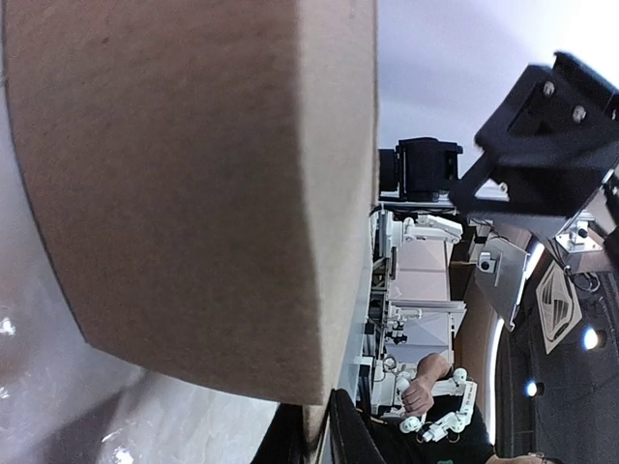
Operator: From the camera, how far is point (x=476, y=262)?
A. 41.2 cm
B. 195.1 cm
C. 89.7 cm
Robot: C
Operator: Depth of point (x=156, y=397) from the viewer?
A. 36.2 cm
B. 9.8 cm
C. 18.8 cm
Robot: B
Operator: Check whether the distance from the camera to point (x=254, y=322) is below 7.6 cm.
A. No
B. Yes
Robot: B
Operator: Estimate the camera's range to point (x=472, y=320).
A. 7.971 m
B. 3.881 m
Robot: B
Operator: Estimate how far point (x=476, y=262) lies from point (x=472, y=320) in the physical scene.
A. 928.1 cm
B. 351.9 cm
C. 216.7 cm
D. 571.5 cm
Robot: B
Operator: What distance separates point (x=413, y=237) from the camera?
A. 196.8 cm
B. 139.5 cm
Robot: B
